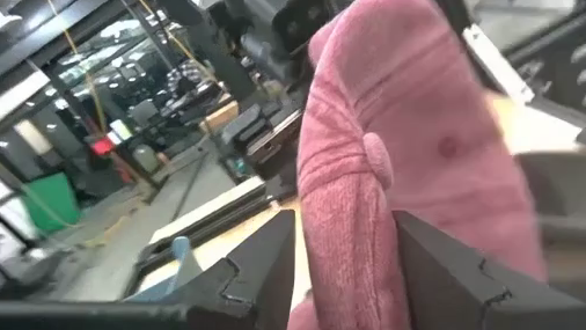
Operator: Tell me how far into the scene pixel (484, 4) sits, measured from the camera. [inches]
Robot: 135.1 in, roughly.
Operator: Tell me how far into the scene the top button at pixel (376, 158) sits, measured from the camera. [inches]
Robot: 3.7 in, roughly.
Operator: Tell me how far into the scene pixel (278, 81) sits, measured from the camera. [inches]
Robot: 11.3 in, roughly.
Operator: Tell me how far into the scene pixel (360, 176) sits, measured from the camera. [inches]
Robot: 3.6 in, roughly.
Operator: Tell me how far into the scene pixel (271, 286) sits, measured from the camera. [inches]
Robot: 2.8 in, roughly.
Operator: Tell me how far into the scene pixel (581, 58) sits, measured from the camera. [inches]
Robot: 23.5 in, roughly.
